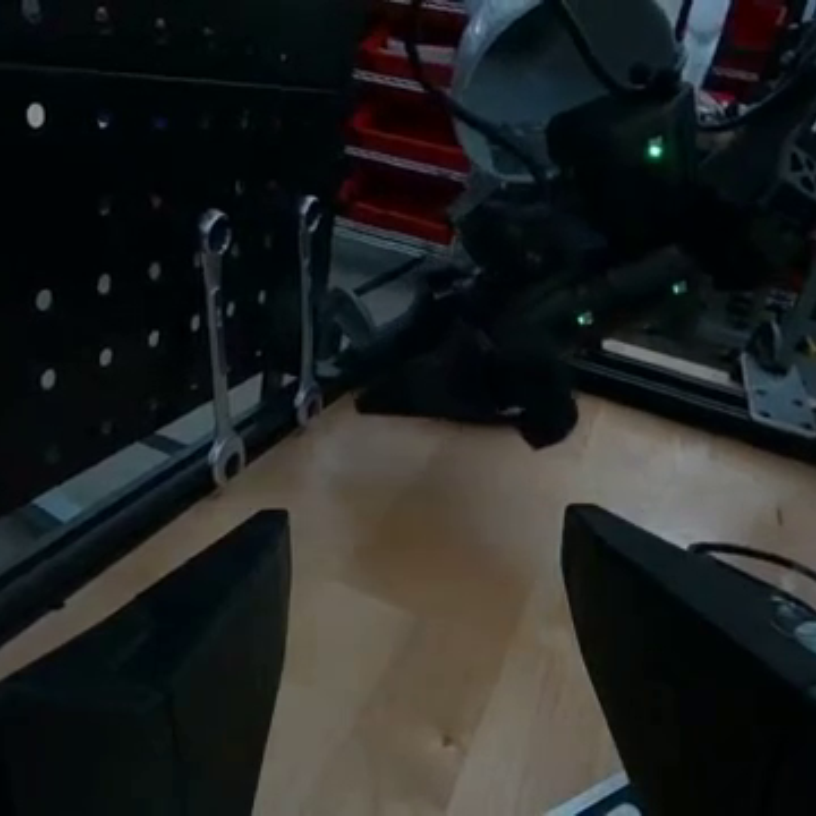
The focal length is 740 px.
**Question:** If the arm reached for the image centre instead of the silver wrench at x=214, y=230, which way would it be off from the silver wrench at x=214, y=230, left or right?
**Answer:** right

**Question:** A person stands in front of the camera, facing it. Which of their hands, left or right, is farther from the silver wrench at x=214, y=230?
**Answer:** left

